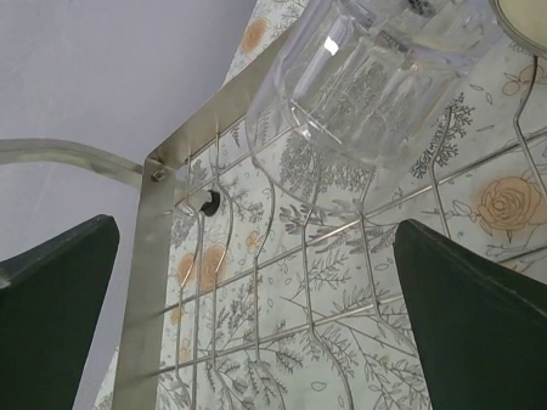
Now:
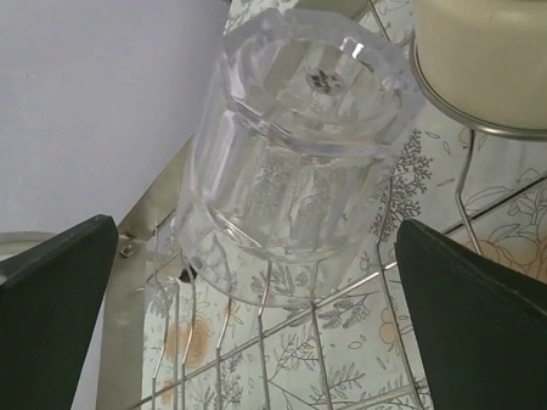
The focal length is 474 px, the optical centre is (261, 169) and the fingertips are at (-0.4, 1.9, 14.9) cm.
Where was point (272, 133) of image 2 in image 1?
[380, 37]
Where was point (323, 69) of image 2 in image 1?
out of view
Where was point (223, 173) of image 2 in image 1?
[319, 72]
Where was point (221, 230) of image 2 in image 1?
[303, 127]
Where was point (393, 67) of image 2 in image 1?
[477, 1]
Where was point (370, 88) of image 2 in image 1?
[453, 17]
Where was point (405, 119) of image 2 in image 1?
[486, 45]
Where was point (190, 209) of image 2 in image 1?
[262, 115]
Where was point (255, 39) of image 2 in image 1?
out of view
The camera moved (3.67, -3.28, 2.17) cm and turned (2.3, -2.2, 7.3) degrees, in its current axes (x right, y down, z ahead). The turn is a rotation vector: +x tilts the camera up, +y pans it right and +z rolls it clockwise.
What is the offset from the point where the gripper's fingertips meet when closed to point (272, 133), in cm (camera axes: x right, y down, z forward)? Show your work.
In image 1: (380, 37)
Lens distortion: small
With the camera's turn undone = (380, 37) rotated by (-2.3, 2.2, -7.3) degrees = (381, 41)
Parallax in x = 381 − 272 = 109 px
Pixels from centre = 381 − 261 = 120 px
Depth = (focal length × move right − pixels from centre × move ahead) ÷ parallax = (474 × 3.67 − 120 × 2.17) ÷ 109 = (1739.58 − 260.4) ÷ 109 = 1479.18 ÷ 109 = 13.6 cm
Right of the camera = (x − centre x) × depth ÷ focal length = (272 − 261) × 13.6 ÷ 474 = 0.3 cm
Down from the camera = (y − centre y) × depth ÷ focal length = (133 − 169) × 13.6 ÷ 474 = -1.0 cm
From the fingertips = (right, down, depth) − fingertips = (0.3, -1.0, 13.6) − (-0.4, 1.9, 14.9) = (0.7, -2.9, -1.3) cm
Between the fingers? no
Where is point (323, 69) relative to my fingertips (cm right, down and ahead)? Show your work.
In image 1: out of view, so can't triangulate
Depth by eye ≈ 15.4 cm
Right of the camera = (x − centre x) × depth ÷ focal length = (323 − 261) × 15.4 ÷ 474 = 2.0 cm
Down from the camera = (y − centre y) × depth ÷ focal length = (69 − 169) × 15.4 ÷ 474 = -3.2 cm
From the fingertips = (right, down, depth) − fingertips = (2.0, -3.2, 15.4) − (-0.4, 1.9, 14.9) = (2.4, -5.1, 0.5) cm
Between the fingers? no
